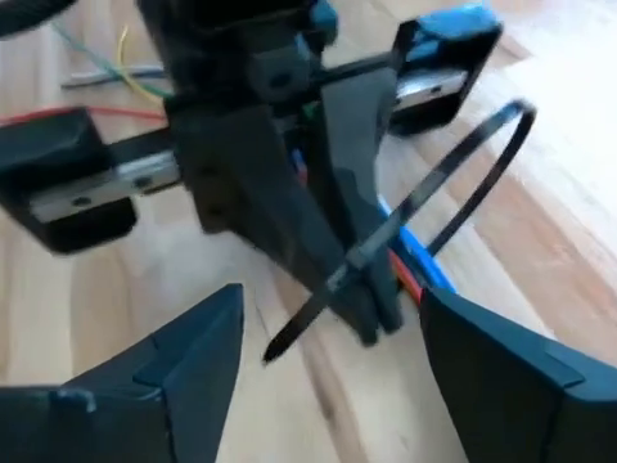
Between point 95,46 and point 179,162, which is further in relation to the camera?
point 95,46

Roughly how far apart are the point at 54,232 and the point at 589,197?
21.0 centimetres

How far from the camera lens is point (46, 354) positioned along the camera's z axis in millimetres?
175

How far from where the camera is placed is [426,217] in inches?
7.20

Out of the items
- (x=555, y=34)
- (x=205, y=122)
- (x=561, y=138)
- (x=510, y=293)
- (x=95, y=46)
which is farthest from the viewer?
(x=95, y=46)

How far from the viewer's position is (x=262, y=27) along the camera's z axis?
5.38 inches

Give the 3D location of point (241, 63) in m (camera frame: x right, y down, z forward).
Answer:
(-0.022, -0.054, 0.135)

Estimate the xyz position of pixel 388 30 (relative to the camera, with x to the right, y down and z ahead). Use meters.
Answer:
(0.049, -0.123, 0.255)

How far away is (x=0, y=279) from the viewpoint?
0.200 metres

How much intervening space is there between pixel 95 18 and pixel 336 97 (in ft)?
0.931

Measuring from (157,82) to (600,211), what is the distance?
24.9cm

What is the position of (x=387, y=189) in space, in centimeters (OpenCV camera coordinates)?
(3.6, -1.9, 19.3)

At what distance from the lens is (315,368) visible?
0.156 meters

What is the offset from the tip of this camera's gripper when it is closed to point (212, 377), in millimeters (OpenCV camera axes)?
(-25, 8, -34)

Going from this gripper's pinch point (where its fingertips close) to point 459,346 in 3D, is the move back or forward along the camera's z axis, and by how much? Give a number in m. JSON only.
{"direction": "back", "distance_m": 0.023}

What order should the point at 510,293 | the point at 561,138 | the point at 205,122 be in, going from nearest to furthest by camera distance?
the point at 205,122, the point at 510,293, the point at 561,138

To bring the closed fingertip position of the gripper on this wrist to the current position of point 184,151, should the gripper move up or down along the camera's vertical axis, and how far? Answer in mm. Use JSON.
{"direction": "up", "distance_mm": 42}

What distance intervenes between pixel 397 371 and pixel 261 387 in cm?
5.1

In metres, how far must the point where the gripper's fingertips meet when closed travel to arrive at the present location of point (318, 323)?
0.059

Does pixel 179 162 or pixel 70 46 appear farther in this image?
pixel 70 46

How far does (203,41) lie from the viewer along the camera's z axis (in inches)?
5.15

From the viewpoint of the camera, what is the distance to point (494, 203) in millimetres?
182

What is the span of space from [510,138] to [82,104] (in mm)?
252

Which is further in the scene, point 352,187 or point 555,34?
point 555,34

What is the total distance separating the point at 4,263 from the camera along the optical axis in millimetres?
205

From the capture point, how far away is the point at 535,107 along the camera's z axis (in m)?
0.206

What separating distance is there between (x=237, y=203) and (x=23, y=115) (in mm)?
213
